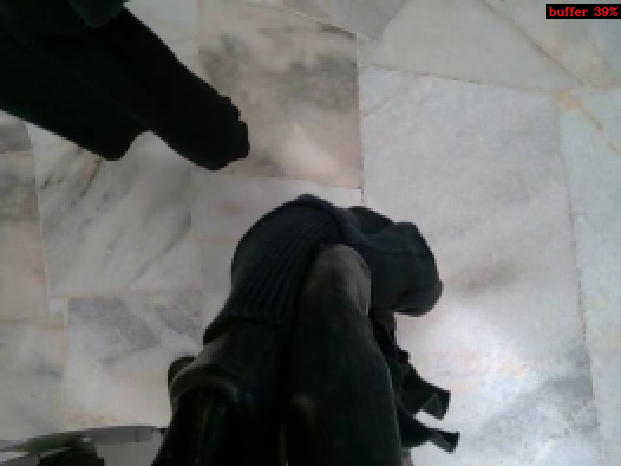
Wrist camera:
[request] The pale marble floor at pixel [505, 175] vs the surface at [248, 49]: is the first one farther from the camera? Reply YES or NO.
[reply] NO
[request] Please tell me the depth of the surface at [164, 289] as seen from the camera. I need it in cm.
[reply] Looking through the camera, the surface at [164, 289] is about 65.7 cm away.
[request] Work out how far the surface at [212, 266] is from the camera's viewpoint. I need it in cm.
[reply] From where the picture was taken, the surface at [212, 266] is about 64.7 cm away.
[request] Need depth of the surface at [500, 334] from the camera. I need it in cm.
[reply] The surface at [500, 334] is at a depth of 57.3 cm.
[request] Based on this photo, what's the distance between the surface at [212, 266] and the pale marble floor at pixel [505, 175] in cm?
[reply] Taking depth into account, the surface at [212, 266] and the pale marble floor at pixel [505, 175] are 48.9 cm apart.
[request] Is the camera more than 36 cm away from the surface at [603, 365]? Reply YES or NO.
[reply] YES
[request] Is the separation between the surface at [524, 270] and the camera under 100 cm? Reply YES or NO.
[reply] YES
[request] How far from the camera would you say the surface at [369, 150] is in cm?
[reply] From where the picture was taken, the surface at [369, 150] is about 63.8 cm away.
